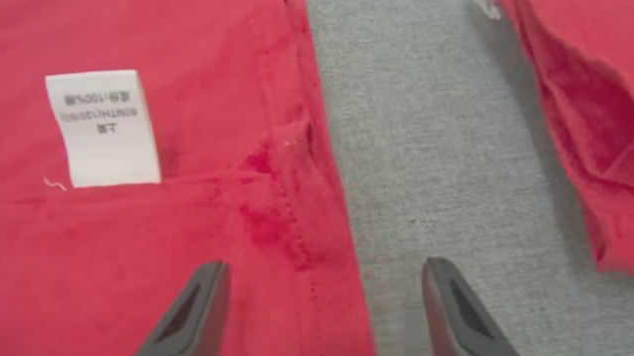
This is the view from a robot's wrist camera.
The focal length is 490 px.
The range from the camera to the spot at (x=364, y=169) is 6 inches.
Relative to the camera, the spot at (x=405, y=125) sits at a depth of 7 inches.
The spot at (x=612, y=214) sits 5 inches from the camera.
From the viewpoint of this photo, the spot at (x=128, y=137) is 6 inches away.
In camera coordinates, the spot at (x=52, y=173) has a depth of 7 inches.
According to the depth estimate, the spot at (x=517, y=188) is 6 inches from the camera.
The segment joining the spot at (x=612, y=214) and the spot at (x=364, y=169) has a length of 3 inches.
